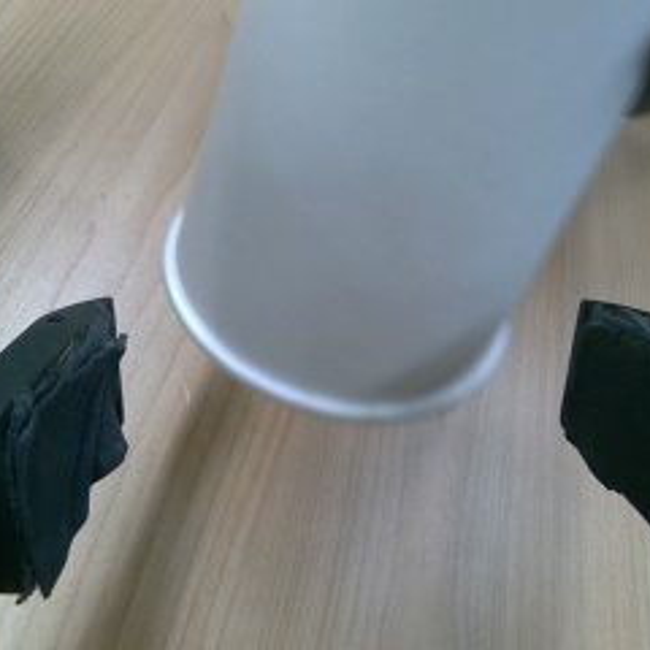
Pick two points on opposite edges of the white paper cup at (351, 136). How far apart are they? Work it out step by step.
True span ≈ 5.6 cm
Opposite edges: (226, 74), (553, 237)
Span in the image = √((553 − 226)² + (237 − 74)²) = 365 px
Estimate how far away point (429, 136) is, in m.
0.075
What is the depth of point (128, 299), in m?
0.182
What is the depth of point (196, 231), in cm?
10.6
